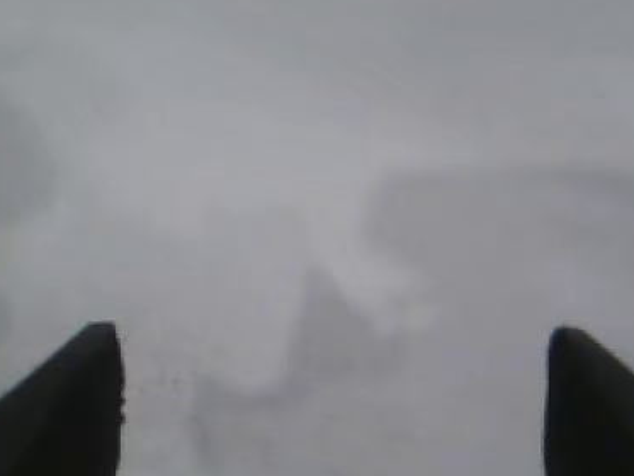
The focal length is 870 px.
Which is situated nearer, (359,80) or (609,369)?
(609,369)

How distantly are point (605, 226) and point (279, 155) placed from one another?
0.094 m

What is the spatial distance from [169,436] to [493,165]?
0.119m

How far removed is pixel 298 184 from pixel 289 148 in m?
0.011

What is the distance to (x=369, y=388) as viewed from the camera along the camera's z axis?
24.3 cm

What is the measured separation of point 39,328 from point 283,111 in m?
0.098

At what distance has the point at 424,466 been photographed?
238mm

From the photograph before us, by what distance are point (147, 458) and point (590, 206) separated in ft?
0.468

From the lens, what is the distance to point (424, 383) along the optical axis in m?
0.240

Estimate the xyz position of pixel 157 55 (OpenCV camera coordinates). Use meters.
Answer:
(-0.050, -0.057, 0.270)

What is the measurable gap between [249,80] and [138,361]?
8.9 centimetres

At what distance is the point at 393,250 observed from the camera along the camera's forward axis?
246 mm

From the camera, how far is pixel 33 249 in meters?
0.273

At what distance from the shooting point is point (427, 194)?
245 millimetres

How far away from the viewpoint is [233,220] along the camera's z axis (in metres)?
0.258

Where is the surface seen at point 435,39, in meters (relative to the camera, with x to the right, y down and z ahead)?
(0.035, -0.058, 0.250)

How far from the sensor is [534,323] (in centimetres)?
23.5

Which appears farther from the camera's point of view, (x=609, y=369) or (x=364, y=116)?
(x=364, y=116)

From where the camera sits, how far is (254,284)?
25.4cm

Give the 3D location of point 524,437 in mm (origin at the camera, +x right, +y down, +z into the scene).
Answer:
(54, 52, 233)
